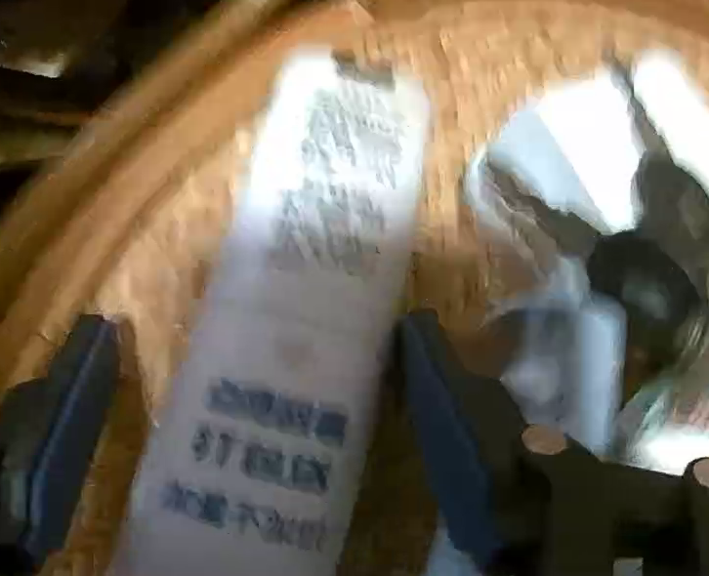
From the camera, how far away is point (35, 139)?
0.41 metres

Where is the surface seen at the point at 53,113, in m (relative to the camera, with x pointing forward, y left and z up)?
(0.373, 0.212, 0.119)

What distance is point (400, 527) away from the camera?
0.13 meters

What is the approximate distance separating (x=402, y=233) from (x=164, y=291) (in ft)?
0.18

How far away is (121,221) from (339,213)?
5.4cm

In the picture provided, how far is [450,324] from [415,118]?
5.1cm

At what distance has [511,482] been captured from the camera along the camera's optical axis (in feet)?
0.25

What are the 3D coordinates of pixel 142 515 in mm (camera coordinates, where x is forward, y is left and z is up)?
(98, 36, -42)

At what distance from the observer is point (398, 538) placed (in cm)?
12.5

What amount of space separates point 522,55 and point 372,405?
136mm

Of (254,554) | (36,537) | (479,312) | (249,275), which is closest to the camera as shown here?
(36,537)

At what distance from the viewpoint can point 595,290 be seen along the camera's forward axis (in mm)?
112

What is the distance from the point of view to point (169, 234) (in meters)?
0.14

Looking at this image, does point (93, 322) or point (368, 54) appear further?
point (368, 54)

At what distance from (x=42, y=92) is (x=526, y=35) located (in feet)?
1.06

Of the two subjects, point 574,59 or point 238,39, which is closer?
point 238,39

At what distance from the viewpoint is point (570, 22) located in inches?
8.00

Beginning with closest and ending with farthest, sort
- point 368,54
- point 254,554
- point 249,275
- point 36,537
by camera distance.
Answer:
point 36,537
point 254,554
point 249,275
point 368,54

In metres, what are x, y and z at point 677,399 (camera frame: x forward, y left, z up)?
(0.109, -0.066, -0.025)

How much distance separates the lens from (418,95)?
150mm

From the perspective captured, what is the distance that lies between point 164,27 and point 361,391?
0.38m

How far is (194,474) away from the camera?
100mm
